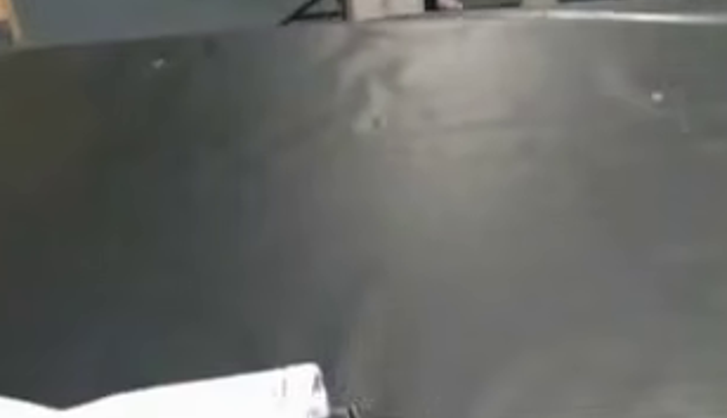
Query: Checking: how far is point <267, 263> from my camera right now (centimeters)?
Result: About 32.1 cm.
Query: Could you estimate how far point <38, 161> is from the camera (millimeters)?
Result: About 399 mm.
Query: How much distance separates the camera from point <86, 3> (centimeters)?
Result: About 288.1 cm.
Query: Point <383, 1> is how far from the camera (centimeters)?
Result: About 122.6 cm.
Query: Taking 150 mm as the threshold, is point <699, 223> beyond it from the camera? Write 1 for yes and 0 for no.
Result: 1
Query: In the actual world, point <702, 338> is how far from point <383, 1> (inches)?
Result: About 40.3 in.
